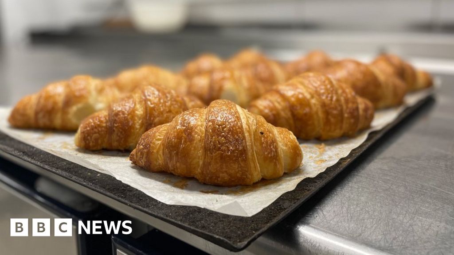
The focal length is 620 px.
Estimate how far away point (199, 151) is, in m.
0.527
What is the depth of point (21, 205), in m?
0.637
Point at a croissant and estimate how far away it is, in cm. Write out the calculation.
Position in the image: (219, 147)
Endpoints: (137, 144), (301, 150)
Apparent size = √((301 − 137)² + (150 − 144)²) = 164 px
Actual size ≈ 14.0 cm
Depth = focal length × actual size ÷ apparent size = 620 × 14.0 ÷ 164 = 52.9 cm
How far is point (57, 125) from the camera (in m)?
0.676
